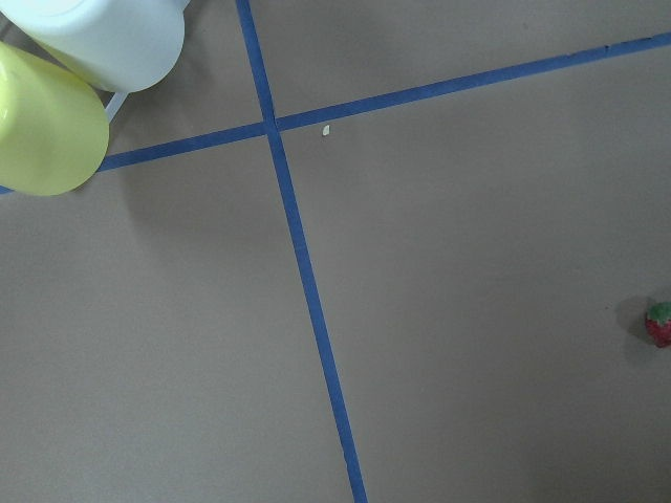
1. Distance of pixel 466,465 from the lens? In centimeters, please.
38.2
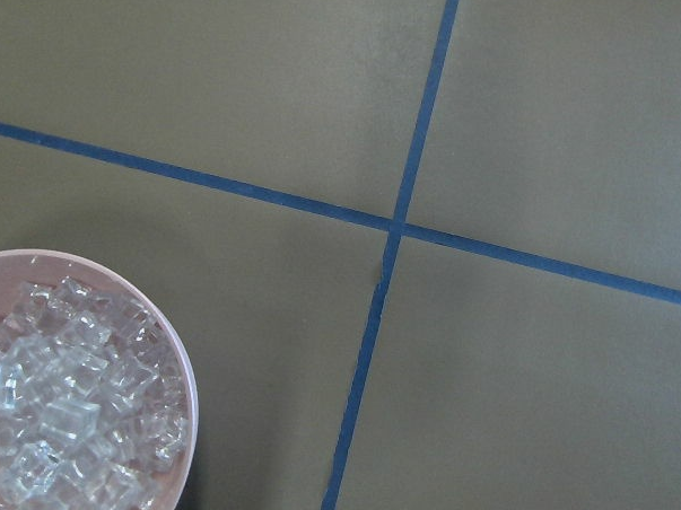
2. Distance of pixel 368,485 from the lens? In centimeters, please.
38.0
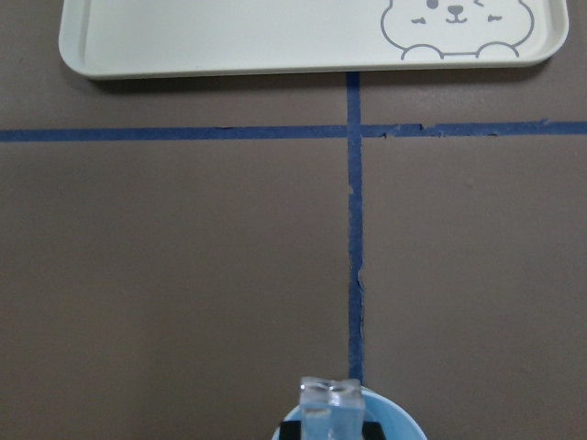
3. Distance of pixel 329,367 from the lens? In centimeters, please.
27.7
